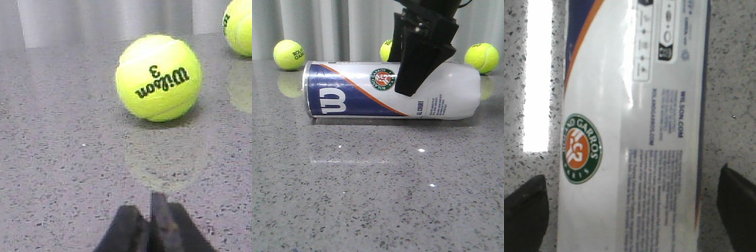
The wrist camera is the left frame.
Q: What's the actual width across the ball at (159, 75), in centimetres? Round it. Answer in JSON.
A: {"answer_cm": 7}
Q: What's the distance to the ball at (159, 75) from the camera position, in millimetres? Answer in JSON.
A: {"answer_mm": 359}
